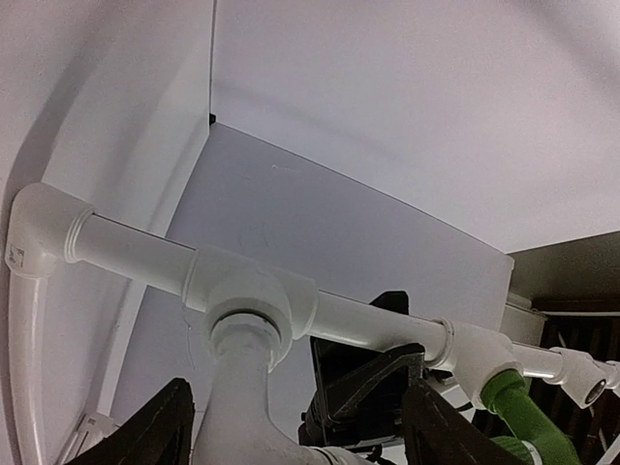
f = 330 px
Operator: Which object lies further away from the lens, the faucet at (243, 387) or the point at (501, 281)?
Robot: point at (501, 281)
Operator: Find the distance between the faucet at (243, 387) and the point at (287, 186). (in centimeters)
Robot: 67.1
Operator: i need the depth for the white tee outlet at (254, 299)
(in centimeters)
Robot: 12.6
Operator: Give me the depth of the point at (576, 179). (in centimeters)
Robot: 45.7
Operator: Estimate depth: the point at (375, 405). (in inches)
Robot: 7.5
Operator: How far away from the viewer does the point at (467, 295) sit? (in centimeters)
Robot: 85.0
